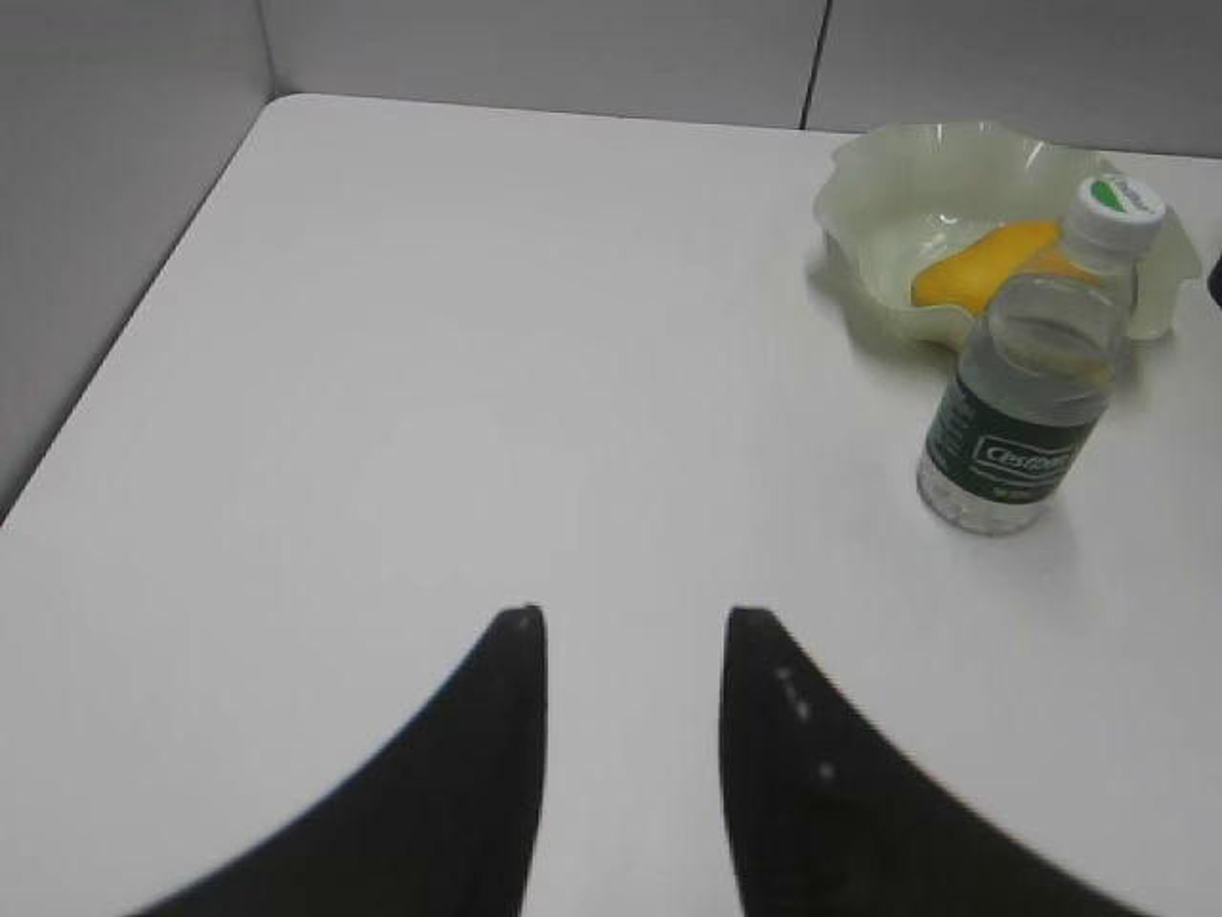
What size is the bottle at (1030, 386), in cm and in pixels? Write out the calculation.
Real size ≈ 17.0 cm
Opposite edges: (960, 527), (1134, 180)
Apparent size = √((1134 − 960)² + (527 − 180)²) = 388 px
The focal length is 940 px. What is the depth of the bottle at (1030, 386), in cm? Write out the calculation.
Distance from the camera = focal length × real size ÷ apparent size = 940 × 17.0 ÷ 388 = 41.2 cm
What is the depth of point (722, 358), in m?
0.524
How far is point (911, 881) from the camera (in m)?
0.064
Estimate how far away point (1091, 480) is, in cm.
47.7
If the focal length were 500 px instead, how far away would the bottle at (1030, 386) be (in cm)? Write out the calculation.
Distance from the camera = focal length × real size ÷ apparent size = 500 × 17.0 ÷ 388 = 21.9 cm
